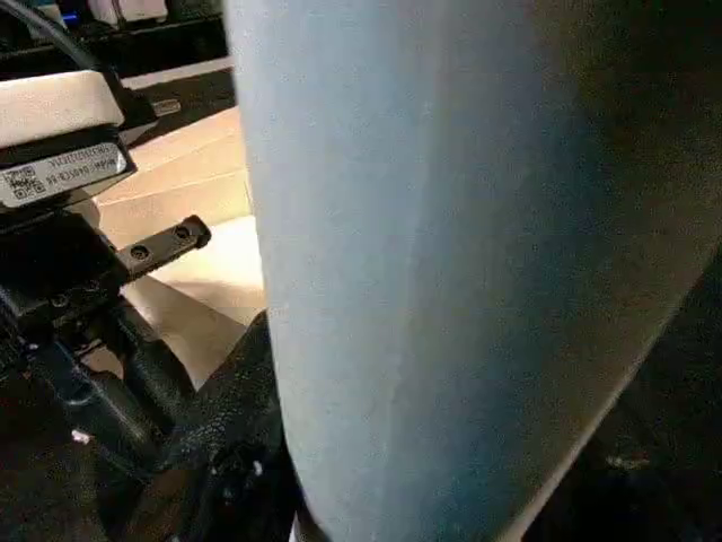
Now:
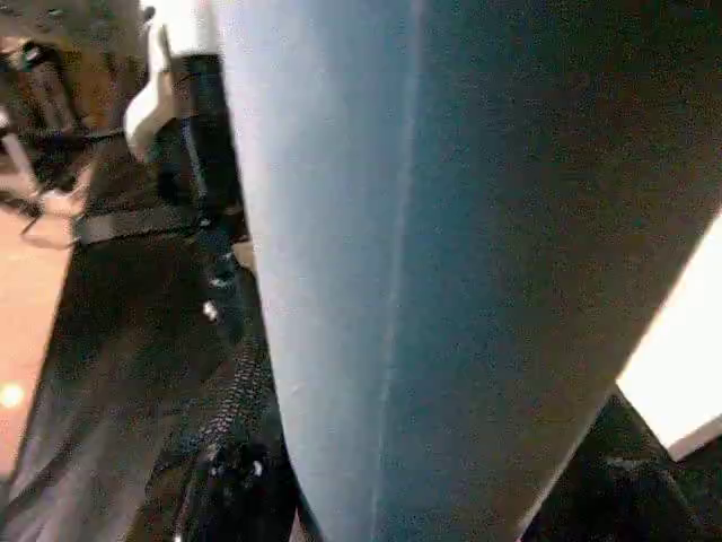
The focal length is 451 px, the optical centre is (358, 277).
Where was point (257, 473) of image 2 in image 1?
on the gripper
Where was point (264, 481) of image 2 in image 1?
on the gripper
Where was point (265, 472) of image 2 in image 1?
on the gripper
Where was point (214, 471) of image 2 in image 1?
on the gripper
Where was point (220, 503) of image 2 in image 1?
on the gripper
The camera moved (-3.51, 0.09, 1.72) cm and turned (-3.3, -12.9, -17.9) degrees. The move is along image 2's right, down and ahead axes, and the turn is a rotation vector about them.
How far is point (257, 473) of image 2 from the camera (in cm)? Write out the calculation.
In image 1: it moves with the camera, so can't triangulate
Depth by eye ≈ 7.1 cm
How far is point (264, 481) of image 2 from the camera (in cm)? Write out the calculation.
In image 1: it moves with the camera, so can't triangulate
Depth by eye ≈ 7.2 cm
